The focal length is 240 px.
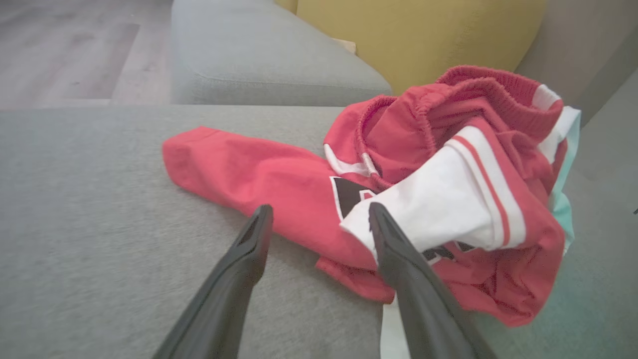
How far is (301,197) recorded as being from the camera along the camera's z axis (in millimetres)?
163

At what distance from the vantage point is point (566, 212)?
0.202 m

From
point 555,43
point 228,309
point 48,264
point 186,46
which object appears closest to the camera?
point 228,309

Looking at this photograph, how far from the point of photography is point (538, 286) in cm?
13.5

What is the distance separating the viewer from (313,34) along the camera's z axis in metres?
0.859

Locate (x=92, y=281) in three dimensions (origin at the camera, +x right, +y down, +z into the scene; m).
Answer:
(-0.126, 0.051, 0.130)

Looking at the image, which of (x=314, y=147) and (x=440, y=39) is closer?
(x=314, y=147)

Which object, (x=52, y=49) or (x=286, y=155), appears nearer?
(x=286, y=155)

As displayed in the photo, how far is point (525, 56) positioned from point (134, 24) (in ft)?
7.633

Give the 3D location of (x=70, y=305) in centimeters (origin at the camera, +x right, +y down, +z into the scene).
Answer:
(-13.0, 6.0, 12.0)

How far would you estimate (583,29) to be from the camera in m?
0.571

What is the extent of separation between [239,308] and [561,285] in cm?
28.6

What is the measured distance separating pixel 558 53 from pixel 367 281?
0.896 metres

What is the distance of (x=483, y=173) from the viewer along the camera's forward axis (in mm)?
124

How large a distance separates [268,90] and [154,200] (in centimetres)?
41.1

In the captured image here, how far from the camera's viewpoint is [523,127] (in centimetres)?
13.8

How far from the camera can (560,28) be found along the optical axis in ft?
2.011

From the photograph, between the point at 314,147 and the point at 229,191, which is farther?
the point at 314,147

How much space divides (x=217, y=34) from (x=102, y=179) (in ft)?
1.942

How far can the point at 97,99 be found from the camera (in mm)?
923

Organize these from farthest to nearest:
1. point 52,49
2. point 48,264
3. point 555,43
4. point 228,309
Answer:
1. point 52,49
2. point 555,43
3. point 48,264
4. point 228,309

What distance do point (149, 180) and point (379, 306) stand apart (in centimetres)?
19.5

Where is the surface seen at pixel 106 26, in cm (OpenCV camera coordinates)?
(-141.3, -109.0, 152.8)
